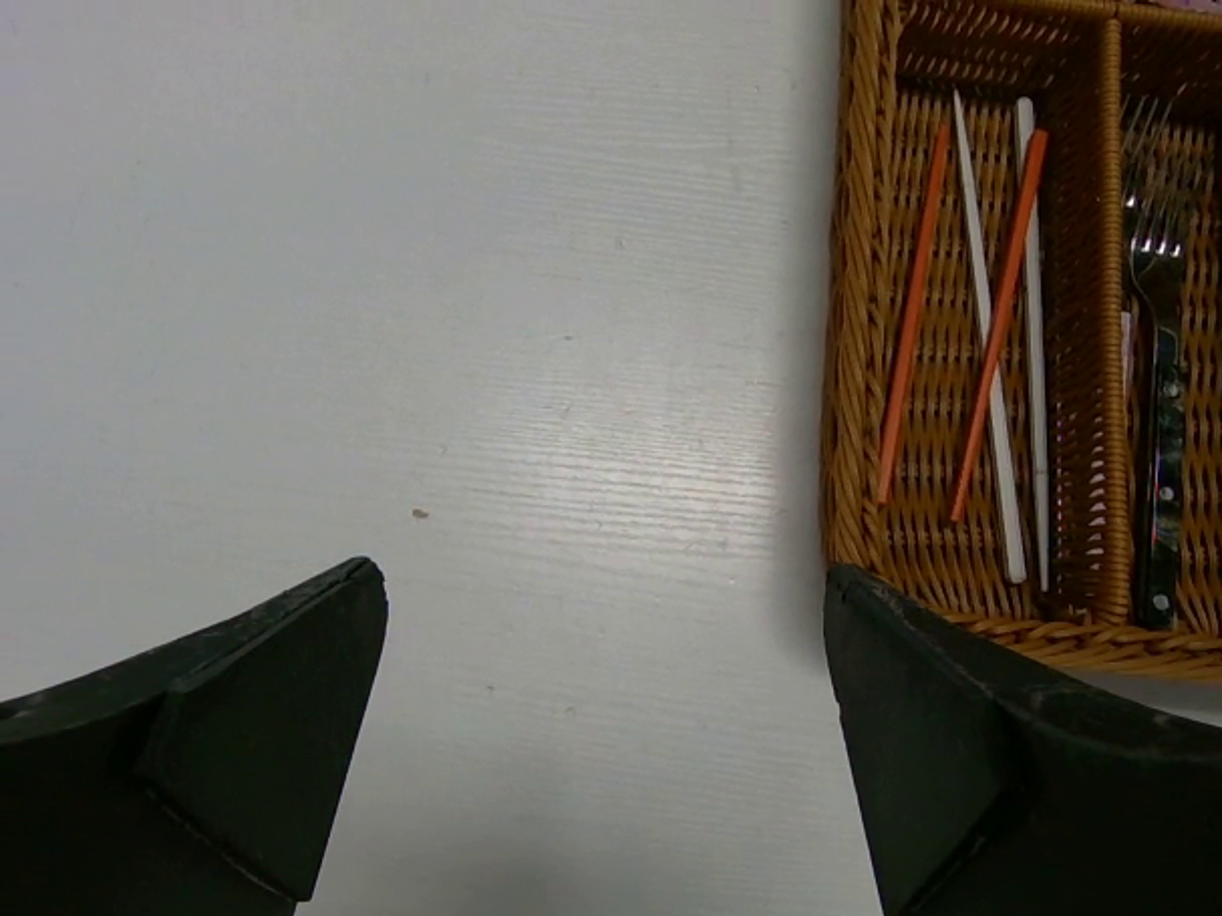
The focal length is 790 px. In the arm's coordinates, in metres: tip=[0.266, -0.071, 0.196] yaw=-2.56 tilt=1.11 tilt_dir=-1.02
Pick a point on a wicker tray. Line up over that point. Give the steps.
Wicker tray: pixel (1076, 55)
Spot straight below the gripper: (589, 629)
Gap right in the image ≈ 0.208 m
Gap up in the image ≈ 0.247 m
Image right, in the arm's axes = (cos(yaw), sin(yaw)) = (cos(-2.56), sin(-2.56)) = (-0.836, -0.549)
Image up, in the arm's axes = (-sin(yaw), cos(yaw)) = (0.549, -0.836)
Move = gap right · image right + gap up · image up = 0.208 · (-0.836, -0.549) + 0.247 · (0.549, -0.836) = (-0.038, -0.321) m
Target = tip + move = (0.266, -0.071) + (-0.038, -0.321) = (0.228, -0.392) m
Distance to move = √((-0.038)² + (-0.321)²) = 0.323 m
Lined up to begin with (within 0.02 m)? 0.323 ≥ 0.02, so no
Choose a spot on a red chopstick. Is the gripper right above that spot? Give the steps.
Red chopstick: pixel (1035, 156)
Spot straight below the gripper: (589, 629)
Gap right in the image ≈ 0.200 m
Gap up in the image ≈ 0.215 m
Image right, in the arm's axes = (cos(yaw), sin(yaw)) = (cos(-2.56), sin(-2.56)) = (-0.836, -0.549)
Image up, in the arm's axes = (-sin(yaw), cos(yaw)) = (0.549, -0.836)
Move = gap right · image right + gap up · image up = 0.200 · (-0.836, -0.549) + 0.215 · (0.549, -0.836) = (-0.049, -0.290) m
Target = tip + move = (0.266, -0.071) + (-0.049, -0.290) = (0.217, -0.361) m
Distance to move = √((-0.049)² + (-0.290)²) = 0.294 m
Lined up (within 0.02 m)? 0.294 ≥ 0.02, so no
